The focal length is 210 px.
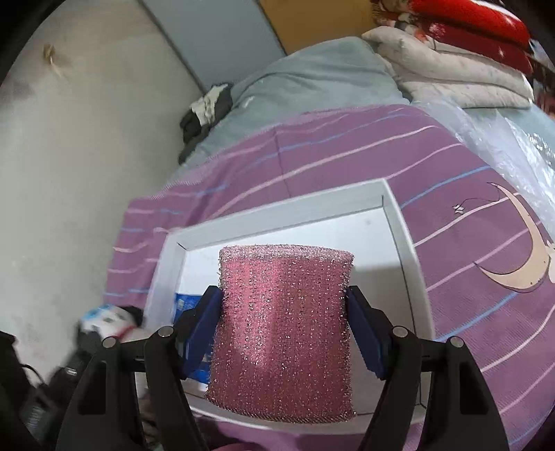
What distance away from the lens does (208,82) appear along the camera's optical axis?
0.79 m

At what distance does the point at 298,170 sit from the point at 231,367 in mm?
206

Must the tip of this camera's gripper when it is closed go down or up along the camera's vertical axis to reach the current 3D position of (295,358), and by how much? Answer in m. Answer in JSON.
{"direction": "down", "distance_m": 0.023}

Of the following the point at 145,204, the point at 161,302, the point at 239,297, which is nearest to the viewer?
the point at 239,297

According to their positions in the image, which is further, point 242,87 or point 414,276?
point 242,87

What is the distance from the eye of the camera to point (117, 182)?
1.420 feet

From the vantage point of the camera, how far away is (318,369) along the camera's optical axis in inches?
3.33

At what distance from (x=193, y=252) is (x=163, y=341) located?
0.22 metres

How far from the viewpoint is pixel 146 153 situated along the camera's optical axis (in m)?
0.53

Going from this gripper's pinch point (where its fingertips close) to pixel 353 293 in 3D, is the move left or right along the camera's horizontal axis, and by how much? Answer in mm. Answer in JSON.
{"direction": "right", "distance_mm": 36}

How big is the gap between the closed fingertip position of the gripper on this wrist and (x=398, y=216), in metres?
0.10

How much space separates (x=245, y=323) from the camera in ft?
0.33

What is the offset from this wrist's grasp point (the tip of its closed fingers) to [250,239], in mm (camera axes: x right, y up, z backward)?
(-37, 29, -113)

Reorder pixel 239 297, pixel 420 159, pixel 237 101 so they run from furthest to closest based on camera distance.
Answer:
pixel 237 101, pixel 420 159, pixel 239 297

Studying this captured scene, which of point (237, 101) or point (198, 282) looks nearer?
point (198, 282)

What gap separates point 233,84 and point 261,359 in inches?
39.29

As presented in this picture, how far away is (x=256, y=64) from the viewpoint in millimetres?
717

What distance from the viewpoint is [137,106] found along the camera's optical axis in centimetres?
48.2

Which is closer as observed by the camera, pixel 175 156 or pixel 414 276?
pixel 414 276

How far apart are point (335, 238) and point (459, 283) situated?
0.12 m

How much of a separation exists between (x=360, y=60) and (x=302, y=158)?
0.52 m

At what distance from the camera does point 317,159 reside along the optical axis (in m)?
0.23

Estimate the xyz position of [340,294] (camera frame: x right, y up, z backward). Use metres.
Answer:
(0.031, -0.033, -0.108)

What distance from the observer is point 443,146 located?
177mm

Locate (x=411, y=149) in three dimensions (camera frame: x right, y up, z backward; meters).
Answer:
(0.146, 0.095, -0.196)

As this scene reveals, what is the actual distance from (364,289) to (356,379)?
0.07 metres

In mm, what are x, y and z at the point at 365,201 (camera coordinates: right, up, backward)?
(81, 31, -196)
